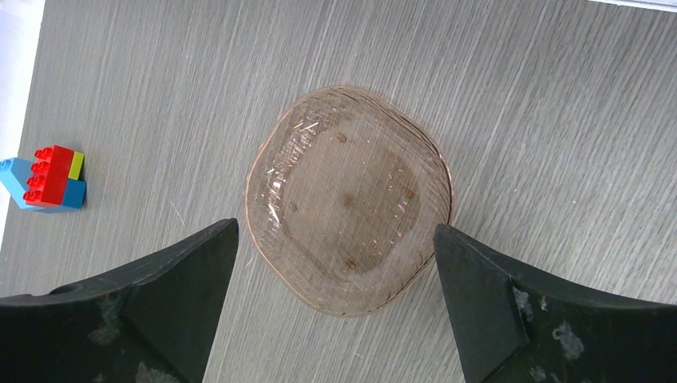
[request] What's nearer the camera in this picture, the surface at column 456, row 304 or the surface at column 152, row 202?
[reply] surface at column 456, row 304
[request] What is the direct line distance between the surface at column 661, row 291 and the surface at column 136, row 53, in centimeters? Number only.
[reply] 45.5
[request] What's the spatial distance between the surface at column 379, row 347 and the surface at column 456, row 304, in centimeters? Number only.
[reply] 13.6
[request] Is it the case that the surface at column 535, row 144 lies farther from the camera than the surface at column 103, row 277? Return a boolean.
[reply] True
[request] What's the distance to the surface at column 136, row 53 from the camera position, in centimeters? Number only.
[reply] 35.1
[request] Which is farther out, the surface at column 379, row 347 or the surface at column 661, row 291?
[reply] surface at column 379, row 347
